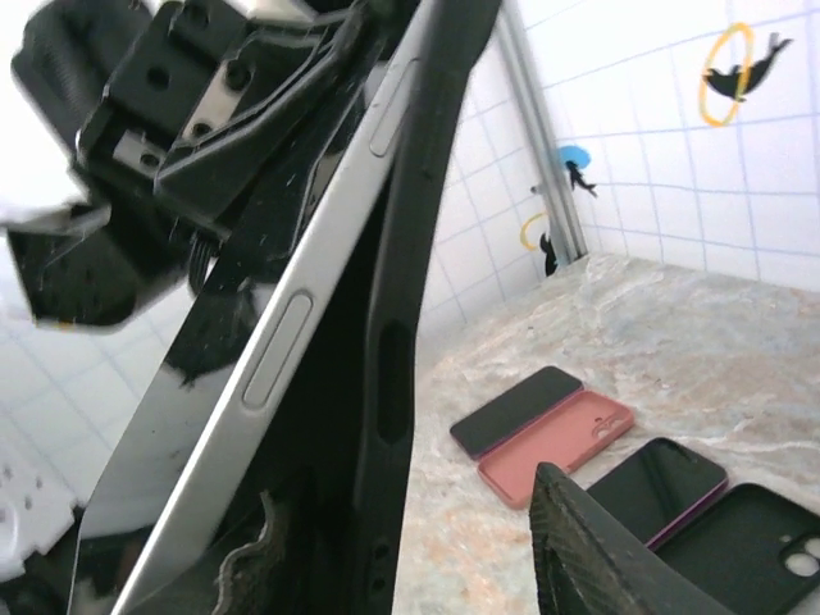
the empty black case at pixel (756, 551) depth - 32.5 centimetres
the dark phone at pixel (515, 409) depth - 54.8 centimetres
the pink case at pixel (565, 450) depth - 46.9 centimetres
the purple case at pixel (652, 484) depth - 39.4 centimetres
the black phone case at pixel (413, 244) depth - 7.4 centimetres
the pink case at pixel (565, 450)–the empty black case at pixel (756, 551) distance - 16.8 centimetres
